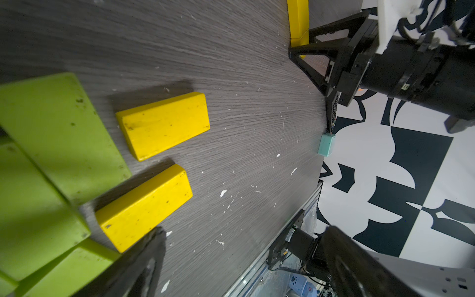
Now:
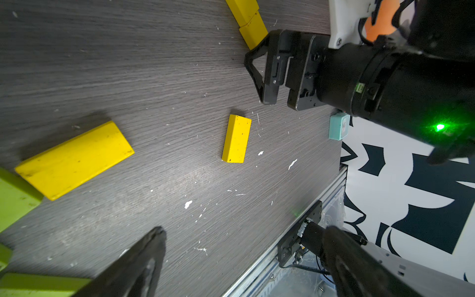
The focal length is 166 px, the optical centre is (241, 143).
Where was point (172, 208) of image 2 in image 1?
[212, 195]
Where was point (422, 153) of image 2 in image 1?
[384, 177]
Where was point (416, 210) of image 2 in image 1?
[373, 224]
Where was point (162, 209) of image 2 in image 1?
[205, 194]
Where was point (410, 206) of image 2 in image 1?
[369, 220]
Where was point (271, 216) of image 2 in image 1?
[271, 218]
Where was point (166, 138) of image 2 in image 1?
[225, 122]
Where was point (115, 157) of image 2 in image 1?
[197, 129]
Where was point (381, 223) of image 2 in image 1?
hidden
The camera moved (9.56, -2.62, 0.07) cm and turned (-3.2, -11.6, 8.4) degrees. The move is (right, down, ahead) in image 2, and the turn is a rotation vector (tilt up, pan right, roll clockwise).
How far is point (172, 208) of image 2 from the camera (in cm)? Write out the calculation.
In image 1: (212, 195)
Lens distortion: small
Corrected for the turn = (212, 195) rotated by (3.2, 11.6, -8.4) degrees = (253, 186)
Parallax in x = 253 - 172 = 81 px
Pixels from centre = 253 - 241 = 12 px
Depth = (focal length · move right - pixels from centre · move ahead) / parallax = (166 · 9.56 - 12 · 0.07) / 81 = (1586.96 - 0.84) / 81 = 1586.12 / 81 = 19.6 cm
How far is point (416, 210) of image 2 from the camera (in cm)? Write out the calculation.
In image 1: (373, 224)
Lens distortion: small
Corrected for the turn = (373, 224) rotated by (3.2, 11.6, -8.4) degrees = (448, 203)
Parallax in x = 448 - 416 = 32 px
Pixels from centre = 448 - 241 = 207 px
Depth = (focal length · move right - pixels from centre · move ahead) / parallax = (166 · 9.56 - 207 · 0.07) / 32 = (1586.96 - 14.49) / 32 = 1572.47 / 32 = 49.1 cm
